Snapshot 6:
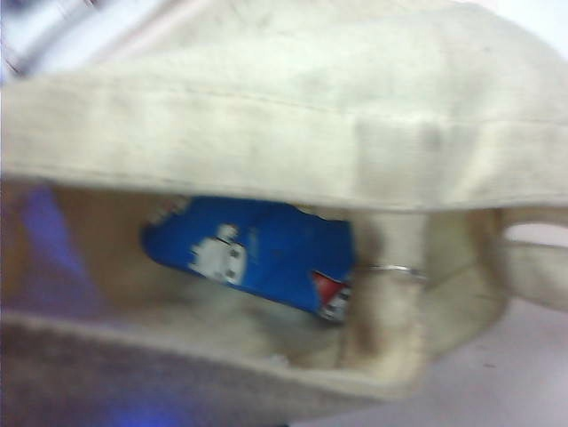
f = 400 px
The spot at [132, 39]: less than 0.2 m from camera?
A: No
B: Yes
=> A
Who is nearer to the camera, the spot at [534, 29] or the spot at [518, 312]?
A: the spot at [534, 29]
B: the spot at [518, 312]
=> B
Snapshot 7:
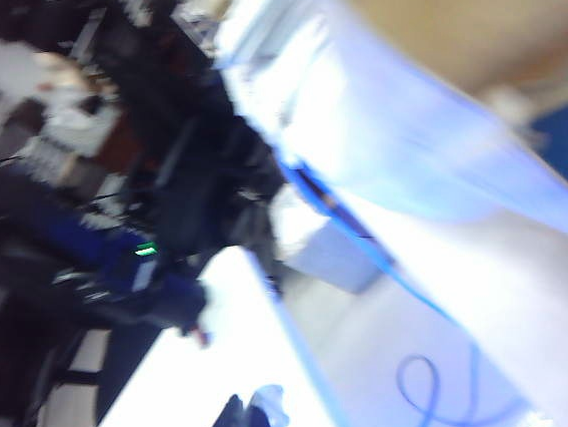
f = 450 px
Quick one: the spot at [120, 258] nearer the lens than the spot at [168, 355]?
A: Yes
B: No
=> A
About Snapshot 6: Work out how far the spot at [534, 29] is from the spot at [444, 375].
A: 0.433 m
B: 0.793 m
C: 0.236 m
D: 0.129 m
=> C
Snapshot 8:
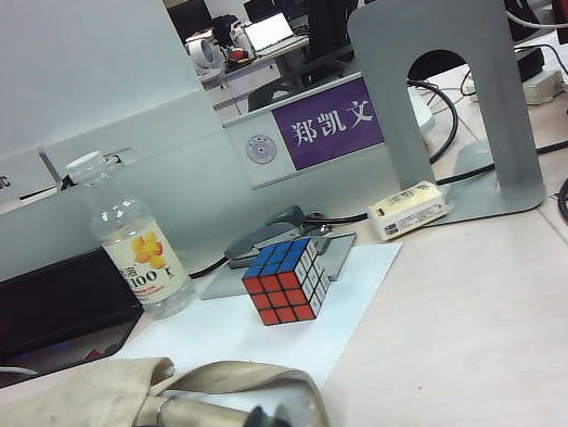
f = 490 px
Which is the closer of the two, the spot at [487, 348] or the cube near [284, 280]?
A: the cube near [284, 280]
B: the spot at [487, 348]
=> B
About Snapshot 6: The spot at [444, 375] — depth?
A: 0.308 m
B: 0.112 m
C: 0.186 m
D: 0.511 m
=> C
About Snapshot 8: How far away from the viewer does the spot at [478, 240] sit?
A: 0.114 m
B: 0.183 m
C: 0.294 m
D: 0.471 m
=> D
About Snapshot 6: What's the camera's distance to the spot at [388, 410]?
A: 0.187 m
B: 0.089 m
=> A
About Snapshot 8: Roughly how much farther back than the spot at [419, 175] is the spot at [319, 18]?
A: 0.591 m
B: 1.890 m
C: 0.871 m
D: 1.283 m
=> C
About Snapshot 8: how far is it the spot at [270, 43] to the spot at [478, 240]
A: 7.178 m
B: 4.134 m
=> B
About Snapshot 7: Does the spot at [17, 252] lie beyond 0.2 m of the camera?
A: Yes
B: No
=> A
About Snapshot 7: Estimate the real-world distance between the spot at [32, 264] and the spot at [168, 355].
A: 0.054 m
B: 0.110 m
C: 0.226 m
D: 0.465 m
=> C
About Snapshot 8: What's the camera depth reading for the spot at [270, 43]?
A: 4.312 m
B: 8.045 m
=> A
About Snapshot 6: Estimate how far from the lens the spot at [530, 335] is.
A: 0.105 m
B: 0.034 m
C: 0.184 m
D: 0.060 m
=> C
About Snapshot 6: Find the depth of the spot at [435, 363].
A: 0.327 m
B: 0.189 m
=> B
